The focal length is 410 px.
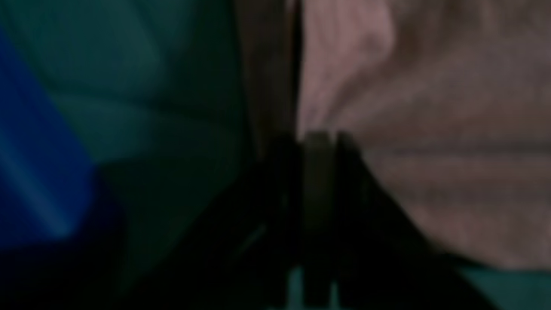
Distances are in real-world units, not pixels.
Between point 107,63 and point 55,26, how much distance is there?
0.017m

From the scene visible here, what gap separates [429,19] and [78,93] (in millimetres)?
101

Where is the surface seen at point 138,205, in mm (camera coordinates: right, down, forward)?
(-40, 15, 125)

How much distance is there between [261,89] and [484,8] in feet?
0.215

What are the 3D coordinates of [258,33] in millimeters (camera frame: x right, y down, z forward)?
(-4, -32, 115)

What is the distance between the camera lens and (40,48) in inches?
4.83

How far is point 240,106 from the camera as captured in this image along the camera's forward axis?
0.120 meters

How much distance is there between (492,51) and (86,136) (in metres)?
0.117

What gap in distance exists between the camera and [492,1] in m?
0.112

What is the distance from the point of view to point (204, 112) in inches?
4.78

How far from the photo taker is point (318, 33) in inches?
4.42

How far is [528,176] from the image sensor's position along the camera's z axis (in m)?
0.114

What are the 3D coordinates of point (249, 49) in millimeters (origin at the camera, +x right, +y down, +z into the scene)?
(-7, -28, 116)

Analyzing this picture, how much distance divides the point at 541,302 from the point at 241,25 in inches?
4.82

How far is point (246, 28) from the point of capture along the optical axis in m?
0.116

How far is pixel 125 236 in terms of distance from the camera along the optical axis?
125 millimetres

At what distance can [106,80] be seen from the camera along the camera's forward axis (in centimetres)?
12.2

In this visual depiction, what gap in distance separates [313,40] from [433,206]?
0.058 meters
